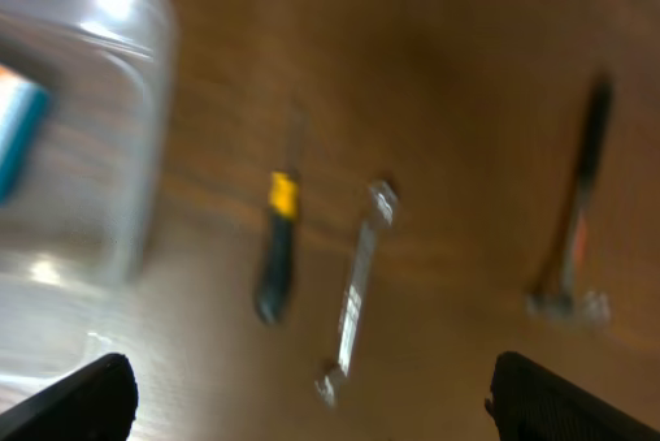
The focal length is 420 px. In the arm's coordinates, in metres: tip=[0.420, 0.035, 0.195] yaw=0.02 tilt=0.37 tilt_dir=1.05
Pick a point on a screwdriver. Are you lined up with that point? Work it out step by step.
Screwdriver: pixel (276, 280)
Where the gripper would land: (248, 249)
Offset right in the image ≈ 0.018 m
Offset up in the image ≈ -0.019 m
Image right, in the arm's axes = (cos(yaw), sin(yaw)) = (cos(0.02), sin(0.02)) = (1.000, 0.020)
Image up, in the arm's axes = (-sin(yaw), cos(yaw)) = (-0.020, 1.000)
Move = offset right * image right + offset up * image up = 0.018 * (1.000, 0.020) + (-0.019) * (-0.020, 1.000) = (0.018, -0.019) m
New position = tip + move = (0.420, 0.035) + (0.018, -0.019) = (0.438, 0.016) m
Distance to move = sqrt(0.018^2 + (-0.019)^2) = 0.026 m
Lined up (within 0.02 m)? 0.026 >= 0.02, so no
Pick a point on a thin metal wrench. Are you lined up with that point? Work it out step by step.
Thin metal wrench: pixel (382, 195)
Where the gripper would land: (248, 249)
Offset right in the image ≈ 0.097 m
Offset up in the image ≈ 0.038 m
Image right, in the arm's axes = (cos(yaw), sin(yaw)) = (cos(0.02), sin(0.02)) = (1.000, 0.020)
Image up, in the arm's axes = (-sin(yaw), cos(yaw)) = (-0.020, 1.000)
Move = offset right * image right + offset up * image up = 0.097 * (1.000, 0.020) + 0.038 * (-0.020, 1.000) = (0.096, 0.040) m
New position = tip + move = (0.420, 0.035) + (0.096, 0.040) = (0.516, 0.075) m
Distance to move = sqrt(0.096^2 + 0.040^2) = 0.104 m
Lined up (within 0.02 m)? 0.104 >= 0.02, so no
